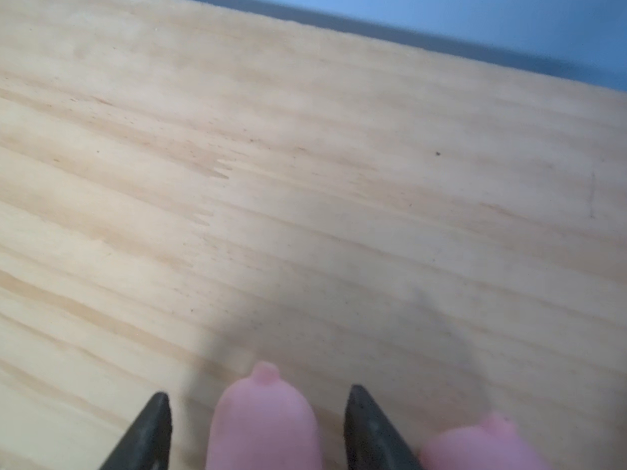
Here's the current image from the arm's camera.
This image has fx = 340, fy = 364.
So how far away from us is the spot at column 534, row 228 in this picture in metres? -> approx. 0.139 m
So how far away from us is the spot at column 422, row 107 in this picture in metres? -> approx. 0.154 m
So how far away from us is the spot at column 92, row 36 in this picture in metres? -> approx. 0.149 m
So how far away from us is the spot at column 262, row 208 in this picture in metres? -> approx. 0.128 m
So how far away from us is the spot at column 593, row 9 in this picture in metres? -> approx. 0.249 m
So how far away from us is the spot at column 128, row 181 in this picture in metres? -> approx. 0.124 m
